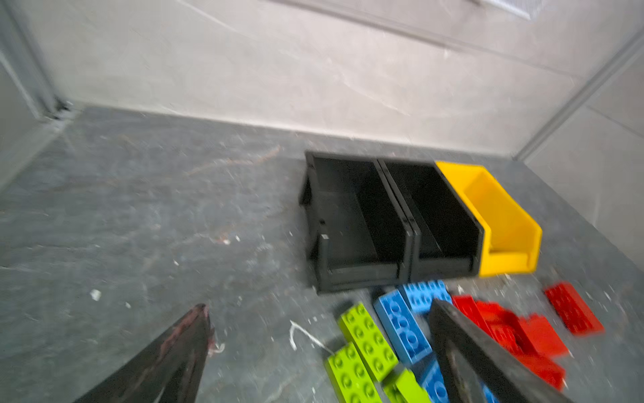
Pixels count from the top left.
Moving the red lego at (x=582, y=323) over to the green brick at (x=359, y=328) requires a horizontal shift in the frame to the left.
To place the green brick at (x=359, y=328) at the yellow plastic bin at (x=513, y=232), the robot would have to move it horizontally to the right in the image.
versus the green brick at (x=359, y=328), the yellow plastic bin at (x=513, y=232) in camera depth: farther
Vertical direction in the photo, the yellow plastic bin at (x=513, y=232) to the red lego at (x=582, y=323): down.
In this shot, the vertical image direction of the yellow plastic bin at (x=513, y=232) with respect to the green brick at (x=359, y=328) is up.
